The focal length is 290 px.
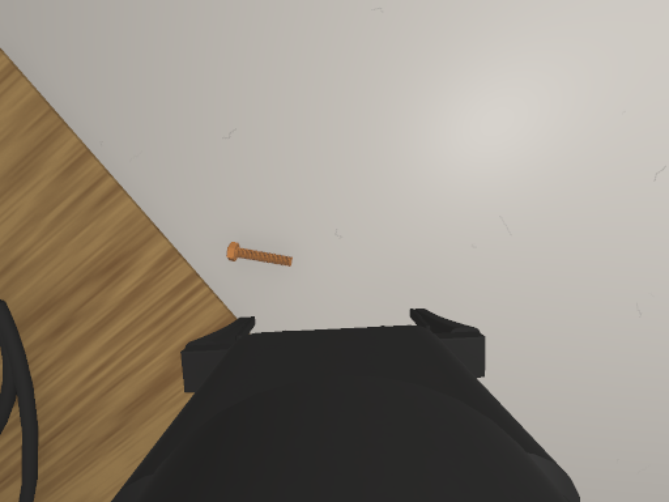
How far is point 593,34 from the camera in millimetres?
152

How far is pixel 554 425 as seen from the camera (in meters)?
0.182

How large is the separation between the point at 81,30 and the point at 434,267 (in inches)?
8.78

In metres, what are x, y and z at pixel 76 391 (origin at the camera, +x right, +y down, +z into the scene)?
(-0.153, 0.083, 0.172)

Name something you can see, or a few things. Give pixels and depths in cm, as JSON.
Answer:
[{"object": "bolt", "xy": [256, 255], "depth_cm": 15.8}]

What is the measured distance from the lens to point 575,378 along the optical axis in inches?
7.01

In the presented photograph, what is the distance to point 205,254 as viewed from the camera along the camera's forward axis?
16.5cm

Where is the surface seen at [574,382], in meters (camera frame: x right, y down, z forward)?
(0.147, 0.081, 0.178)

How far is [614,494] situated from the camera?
0.190m

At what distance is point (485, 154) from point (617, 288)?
0.368ft

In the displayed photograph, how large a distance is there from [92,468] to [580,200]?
0.331 meters

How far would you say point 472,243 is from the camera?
0.544 feet

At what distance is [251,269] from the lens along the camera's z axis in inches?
6.54

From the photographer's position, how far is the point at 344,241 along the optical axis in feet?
0.540

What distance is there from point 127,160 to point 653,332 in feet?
1.048
